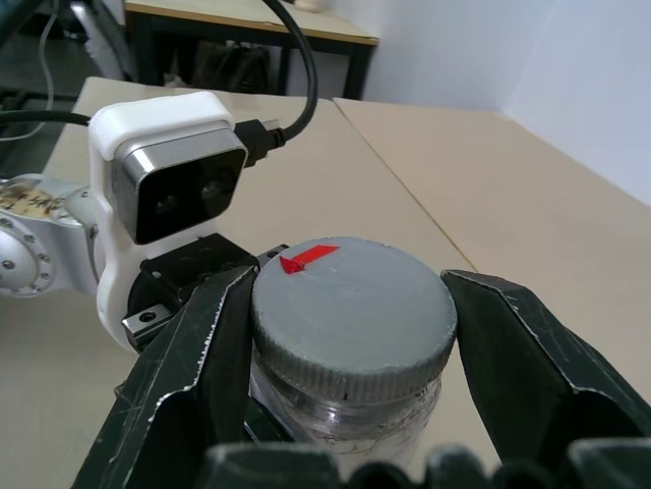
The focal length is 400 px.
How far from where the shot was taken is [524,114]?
780mm

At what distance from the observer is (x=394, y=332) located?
83 millimetres

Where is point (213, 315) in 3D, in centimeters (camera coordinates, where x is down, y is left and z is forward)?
(1.3, 1.9, 7.2)

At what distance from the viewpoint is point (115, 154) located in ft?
0.380

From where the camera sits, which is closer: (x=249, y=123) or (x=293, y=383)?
(x=293, y=383)

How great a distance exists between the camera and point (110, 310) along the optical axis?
0.158m

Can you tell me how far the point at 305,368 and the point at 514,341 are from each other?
0.038 metres

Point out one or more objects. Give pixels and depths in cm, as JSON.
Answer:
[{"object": "lid", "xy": [352, 317], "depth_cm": 8.6}]

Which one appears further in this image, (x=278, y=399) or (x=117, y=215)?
(x=117, y=215)

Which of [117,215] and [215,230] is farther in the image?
[215,230]

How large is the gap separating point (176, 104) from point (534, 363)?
0.395 feet

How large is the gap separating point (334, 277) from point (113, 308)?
4.21 inches

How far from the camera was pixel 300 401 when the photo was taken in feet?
0.277

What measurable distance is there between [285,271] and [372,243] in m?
0.026

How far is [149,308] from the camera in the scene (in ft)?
0.483

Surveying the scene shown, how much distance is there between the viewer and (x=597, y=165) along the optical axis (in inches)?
25.74

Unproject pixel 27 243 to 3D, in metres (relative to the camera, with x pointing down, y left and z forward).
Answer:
(0.001, 0.143, 0.195)

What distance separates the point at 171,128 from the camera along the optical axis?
122mm
